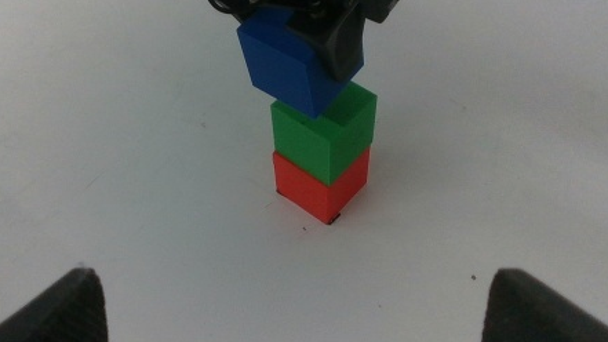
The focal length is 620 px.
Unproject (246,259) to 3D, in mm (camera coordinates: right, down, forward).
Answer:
(-42, 65, 457)

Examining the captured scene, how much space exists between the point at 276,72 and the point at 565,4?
370 mm

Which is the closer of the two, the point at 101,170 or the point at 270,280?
the point at 270,280

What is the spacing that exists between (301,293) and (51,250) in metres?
0.193

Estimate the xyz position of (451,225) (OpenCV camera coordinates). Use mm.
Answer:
(107, 40, 467)

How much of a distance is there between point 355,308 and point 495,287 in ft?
1.072

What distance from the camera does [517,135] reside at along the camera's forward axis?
512 millimetres

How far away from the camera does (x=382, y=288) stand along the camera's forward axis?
0.442 m

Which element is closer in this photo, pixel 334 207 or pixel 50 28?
pixel 334 207

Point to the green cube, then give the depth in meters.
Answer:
(326, 134), 0.386 meters

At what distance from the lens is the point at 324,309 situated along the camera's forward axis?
0.434 m

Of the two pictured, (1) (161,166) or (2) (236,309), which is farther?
(1) (161,166)

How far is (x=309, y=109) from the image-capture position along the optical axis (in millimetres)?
357

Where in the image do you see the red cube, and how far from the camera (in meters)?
(319,188), 0.435 meters

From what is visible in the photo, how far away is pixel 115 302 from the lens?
0.441m

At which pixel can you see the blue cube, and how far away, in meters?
[291,59], 0.328 meters

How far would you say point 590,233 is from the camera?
0.462m

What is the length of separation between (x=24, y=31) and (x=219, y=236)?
315 millimetres

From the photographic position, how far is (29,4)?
2.042 feet

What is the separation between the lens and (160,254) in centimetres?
46.1
